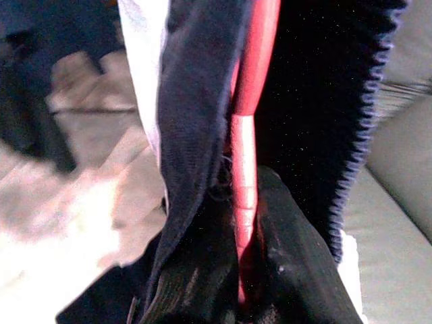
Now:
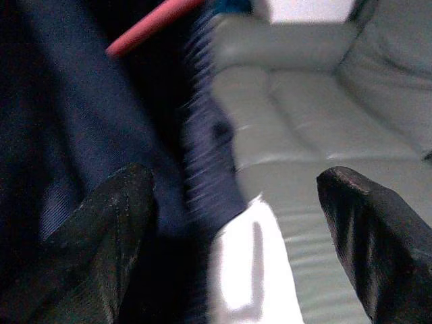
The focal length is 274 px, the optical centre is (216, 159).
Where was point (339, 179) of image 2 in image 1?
on the gripper
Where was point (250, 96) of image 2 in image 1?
hidden
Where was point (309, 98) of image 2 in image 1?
hidden
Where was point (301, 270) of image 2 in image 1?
hidden
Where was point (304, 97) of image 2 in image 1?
hidden
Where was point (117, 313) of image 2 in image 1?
on the gripper
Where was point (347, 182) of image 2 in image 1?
on the gripper
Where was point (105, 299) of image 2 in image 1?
on the gripper
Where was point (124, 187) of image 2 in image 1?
on the gripper
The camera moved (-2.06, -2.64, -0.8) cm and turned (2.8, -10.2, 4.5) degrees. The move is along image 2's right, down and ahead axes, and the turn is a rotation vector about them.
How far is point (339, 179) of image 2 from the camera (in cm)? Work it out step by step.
In image 1: it moves with the camera, so can't triangulate
Depth ≈ 8.8 cm
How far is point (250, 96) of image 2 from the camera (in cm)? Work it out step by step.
In image 1: hidden, so can't triangulate
Depth ≈ 87.4 cm
